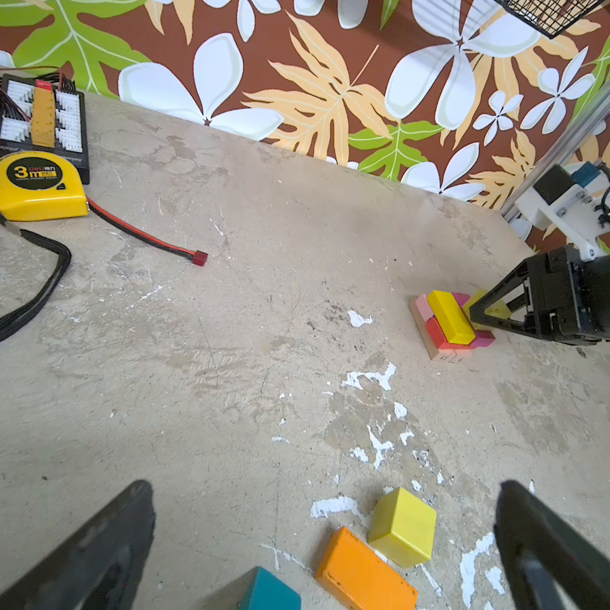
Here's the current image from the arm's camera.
### The yellow-green block at <404, 523>, relative to the gripper: left side or right side?
The yellow-green block at <404, 523> lies to the gripper's right.

### Before approaching the orange block at <356, 576>, how far must I move horizontally and vertically to be lined up, in inches?
To point right at the orange block at <356, 576>, I need to shift 0.8 in right and 5.3 in down.

### How far must the arm move sideways so the gripper is aligned with the yellow block at <452, 320>, in inches?
Taken left-right from the claw, the yellow block at <452, 320> is located 5.4 in right.

### With 5 in more along my pointing direction, would I still be short of the yellow-green block at <404, 523>? Write 1 for yes and 0 for no.
0

